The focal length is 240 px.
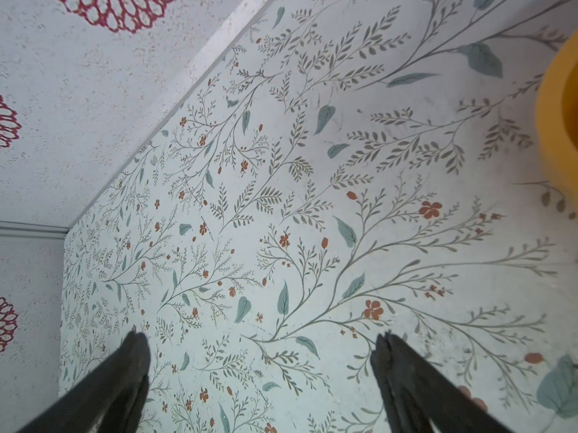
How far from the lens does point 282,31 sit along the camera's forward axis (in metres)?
0.311

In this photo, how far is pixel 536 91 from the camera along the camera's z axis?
18.2 centimetres

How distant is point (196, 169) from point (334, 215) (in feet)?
0.790

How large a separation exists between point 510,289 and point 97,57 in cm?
56.4

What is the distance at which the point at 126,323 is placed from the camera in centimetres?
42.8

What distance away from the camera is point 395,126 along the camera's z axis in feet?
0.742

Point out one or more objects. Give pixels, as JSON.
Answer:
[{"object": "bin", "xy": [560, 112]}]

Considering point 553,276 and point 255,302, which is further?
point 255,302

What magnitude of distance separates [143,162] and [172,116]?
11.4 cm

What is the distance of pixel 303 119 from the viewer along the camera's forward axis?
27.8cm

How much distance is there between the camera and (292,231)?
268 millimetres

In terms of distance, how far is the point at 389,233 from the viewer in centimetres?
21.8

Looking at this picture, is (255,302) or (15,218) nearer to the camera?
(255,302)

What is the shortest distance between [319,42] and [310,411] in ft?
1.191

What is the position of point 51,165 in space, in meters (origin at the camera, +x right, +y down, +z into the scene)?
(-0.539, -0.108, 0.500)

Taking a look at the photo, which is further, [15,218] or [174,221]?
[15,218]

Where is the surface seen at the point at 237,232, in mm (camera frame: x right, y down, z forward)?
(-68, 19, 311)

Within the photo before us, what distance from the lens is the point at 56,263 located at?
2.260ft
